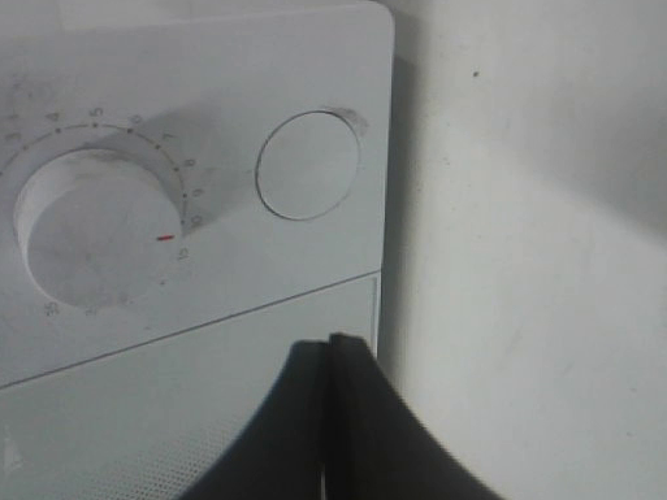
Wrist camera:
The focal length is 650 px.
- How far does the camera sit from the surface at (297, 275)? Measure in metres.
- I'd say 0.210 m.
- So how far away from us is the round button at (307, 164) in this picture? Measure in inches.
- Depth: 7.5 in.
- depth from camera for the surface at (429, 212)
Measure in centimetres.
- Its depth is about 22.3 cm.
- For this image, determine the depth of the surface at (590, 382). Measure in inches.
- Looks like 7.0 in.
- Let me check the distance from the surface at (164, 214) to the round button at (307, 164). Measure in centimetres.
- Looks like 5.0 cm.
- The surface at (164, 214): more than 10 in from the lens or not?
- nope
